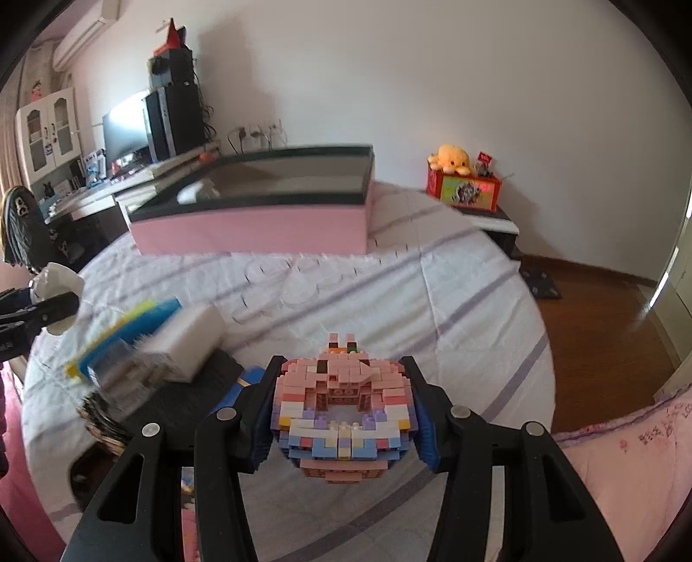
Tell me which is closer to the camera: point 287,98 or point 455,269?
point 455,269

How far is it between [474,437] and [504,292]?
15.7 cm

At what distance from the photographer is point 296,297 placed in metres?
0.190

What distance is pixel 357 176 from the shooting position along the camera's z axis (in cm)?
39.7

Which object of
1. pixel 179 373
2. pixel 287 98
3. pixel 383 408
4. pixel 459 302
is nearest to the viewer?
pixel 383 408

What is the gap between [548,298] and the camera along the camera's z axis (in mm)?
1168

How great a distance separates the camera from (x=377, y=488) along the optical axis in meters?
0.093

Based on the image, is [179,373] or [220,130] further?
[220,130]

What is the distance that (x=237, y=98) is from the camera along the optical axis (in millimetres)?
1006

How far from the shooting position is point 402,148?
1123mm

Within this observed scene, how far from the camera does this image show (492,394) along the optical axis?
0.398 feet

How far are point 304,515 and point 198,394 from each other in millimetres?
84

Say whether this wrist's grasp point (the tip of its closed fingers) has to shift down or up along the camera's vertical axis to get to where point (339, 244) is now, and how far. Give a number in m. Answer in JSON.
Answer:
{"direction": "up", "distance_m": 0.081}

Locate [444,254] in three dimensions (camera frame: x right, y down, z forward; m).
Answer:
(0.093, -0.038, 0.224)

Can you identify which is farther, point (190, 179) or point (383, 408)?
point (190, 179)

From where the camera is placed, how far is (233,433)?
67 millimetres

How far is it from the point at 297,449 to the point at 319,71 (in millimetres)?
1376

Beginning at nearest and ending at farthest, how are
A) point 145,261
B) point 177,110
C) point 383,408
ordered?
point 383,408 < point 145,261 < point 177,110

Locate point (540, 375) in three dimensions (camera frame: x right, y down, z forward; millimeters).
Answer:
(124, 49, 126)

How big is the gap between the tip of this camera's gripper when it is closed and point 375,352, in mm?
28

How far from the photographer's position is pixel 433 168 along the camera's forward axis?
1002 millimetres

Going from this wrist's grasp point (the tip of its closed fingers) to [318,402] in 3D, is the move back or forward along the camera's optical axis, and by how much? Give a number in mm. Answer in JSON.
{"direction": "back", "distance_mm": 37}

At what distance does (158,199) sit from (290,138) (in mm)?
1090

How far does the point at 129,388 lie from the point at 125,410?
0.048ft

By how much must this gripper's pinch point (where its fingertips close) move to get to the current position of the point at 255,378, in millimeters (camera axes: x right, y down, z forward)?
(-47, 8, 6)

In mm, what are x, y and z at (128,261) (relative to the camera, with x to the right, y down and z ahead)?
(-266, -44, 255)

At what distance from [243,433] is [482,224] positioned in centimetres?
113.3
